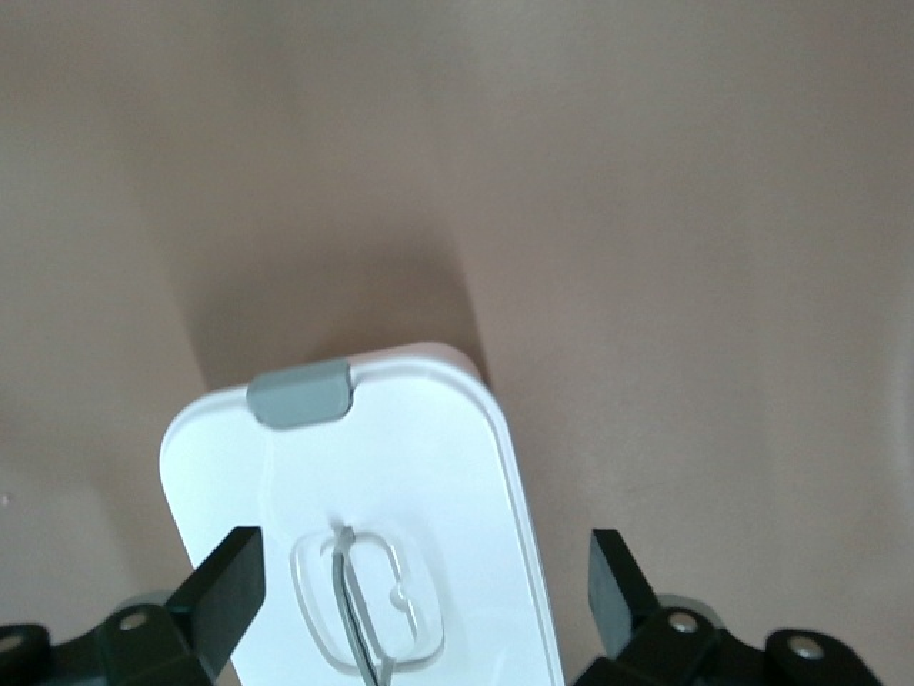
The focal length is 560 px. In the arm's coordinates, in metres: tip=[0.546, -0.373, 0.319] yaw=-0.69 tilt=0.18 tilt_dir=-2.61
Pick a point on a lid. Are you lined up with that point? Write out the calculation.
Lid: at (429, 472)
Where the gripper would land: (462, 377)
Error right in the image ≈ -0.022 m
Error up in the image ≈ -0.061 m
Image right, in the arm's axes = (cos(yaw), sin(yaw)) = (cos(-0.69), sin(-0.69)) = (0.771, -0.637)
Image up, in the arm's axes = (-sin(yaw), cos(yaw)) = (0.637, 0.771)
Move = error right × image right + error up × image up = -0.022 × (0.771, -0.637) + (-0.061) × (0.637, 0.771) = (-0.056, -0.033) m
Goal = tip + move = (0.546, -0.373) + (-0.056, -0.033) = (0.490, -0.406) m
Length of the move = √((-0.056)² + (-0.033)²) = 0.065 m
Lined up (within 0.02 m)? 0.065 ≥ 0.02, so no
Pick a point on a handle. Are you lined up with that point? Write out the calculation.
Handle: at (349, 606)
Where the gripper would land: (462, 377)
Error right in the image ≈ -0.079 m
Error up in the image ≈ -0.160 m
Image right, in the arm's axes = (cos(yaw), sin(yaw)) = (cos(-0.69), sin(-0.69)) = (0.771, -0.637)
Image up, in the arm's axes = (-sin(yaw), cos(yaw)) = (0.637, 0.771)
Move = error right × image right + error up × image up = -0.079 × (0.771, -0.637) + (-0.160) × (0.637, 0.771) = (-0.163, -0.073) m
Goal = tip + move = (0.546, -0.373) + (-0.163, -0.073) = (0.383, -0.446) m
Length of the move = √((-0.163)² + (-0.073)²) = 0.179 m
Lined up (within 0.02 m)? 0.179 ≥ 0.02, so no
